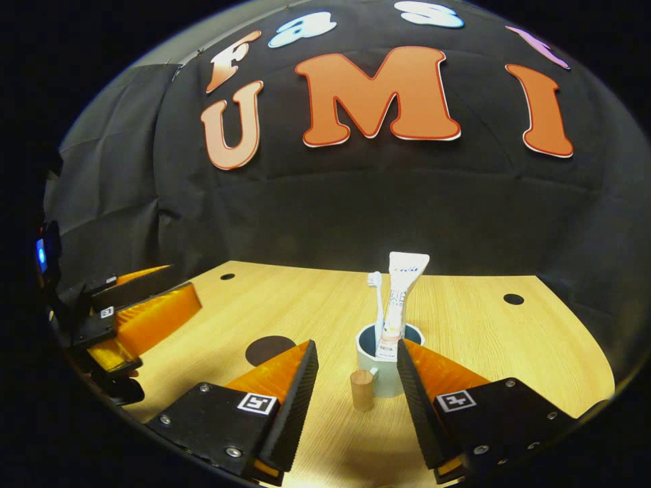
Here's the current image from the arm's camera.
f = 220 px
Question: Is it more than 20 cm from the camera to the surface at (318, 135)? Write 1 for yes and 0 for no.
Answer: 1

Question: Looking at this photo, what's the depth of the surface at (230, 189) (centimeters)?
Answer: Depth: 66.3 cm.

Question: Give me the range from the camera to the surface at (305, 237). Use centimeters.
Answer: It's roughly 65.5 cm from the lens.

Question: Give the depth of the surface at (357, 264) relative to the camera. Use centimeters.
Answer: 63.8 cm, roughly.

